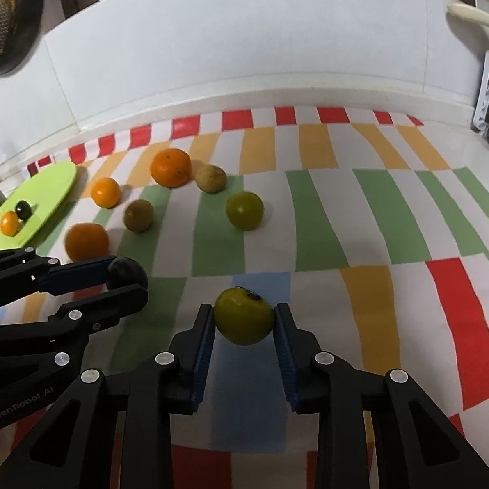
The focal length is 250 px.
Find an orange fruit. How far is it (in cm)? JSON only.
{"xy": [170, 165], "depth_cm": 22.3}
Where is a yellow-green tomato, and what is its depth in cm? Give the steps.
Pixel: (243, 316)
Opposite edges: (220, 293), (264, 338)
Span in pixels = √((264 − 220)² + (338 − 293)²) = 63 px
True span ≈ 2.9 cm
Depth = focal length × true span / span in pixels = 250 × 2.9 / 63 = 11.5 cm
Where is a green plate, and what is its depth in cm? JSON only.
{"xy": [45, 190], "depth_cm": 30.0}
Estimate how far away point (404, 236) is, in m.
0.167
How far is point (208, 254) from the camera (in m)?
0.182
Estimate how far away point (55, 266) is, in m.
0.122
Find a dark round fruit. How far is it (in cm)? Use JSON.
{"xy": [124, 272], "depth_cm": 13.6}
